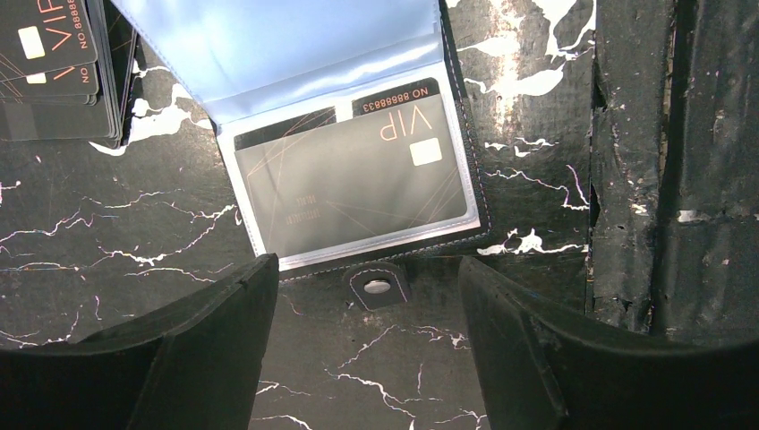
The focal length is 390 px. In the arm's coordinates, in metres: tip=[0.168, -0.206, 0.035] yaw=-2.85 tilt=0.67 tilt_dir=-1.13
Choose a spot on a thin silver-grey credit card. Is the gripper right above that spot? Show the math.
Thin silver-grey credit card: pixel (352, 179)
Going straight down, the gripper lands at: (370, 253)
Offset right in the image ≈ -0.007 m
Offset up in the image ≈ 0.031 m
Image right, in the arm's axes = (cos(yaw), sin(yaw)) = (cos(-2.85), sin(-2.85)) = (-0.958, -0.287)
Image up, in the arm's axes = (-sin(yaw), cos(yaw)) = (0.287, -0.958)
Move = offset right × image right + offset up × image up = -0.007 × (-0.958, -0.287) + 0.031 × (0.287, -0.958) = (0.016, -0.028) m
New position = tip + move = (0.168, -0.206) + (0.016, -0.028) = (0.184, -0.234) m
Length of the move = √(0.016² + (-0.028)²) = 0.032 m
Lined up (within 0.02 m)? 0.032 ≥ 0.02, so no
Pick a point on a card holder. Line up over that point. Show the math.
Card holder: pixel (322, 80)
Going straight down, the gripper lands at: (370, 253)
Offset right in the image ≈ -0.018 m
Offset up in the image ≈ 0.069 m
Image right, in the arm's axes = (cos(yaw), sin(yaw)) = (cos(-2.85), sin(-2.85)) = (-0.958, -0.287)
Image up, in the arm's axes = (-sin(yaw), cos(yaw)) = (0.287, -0.958)
Move = offset right × image right + offset up × image up = -0.018 × (-0.958, -0.287) + 0.069 × (0.287, -0.958) = (0.037, -0.061) m
New position = tip + move = (0.168, -0.206) + (0.037, -0.061) = (0.205, -0.267) m
Length of the move = √(0.037² + (-0.061)²) = 0.071 m
Already lined up (within 0.02 m)? 0.071 ≥ 0.02, so no
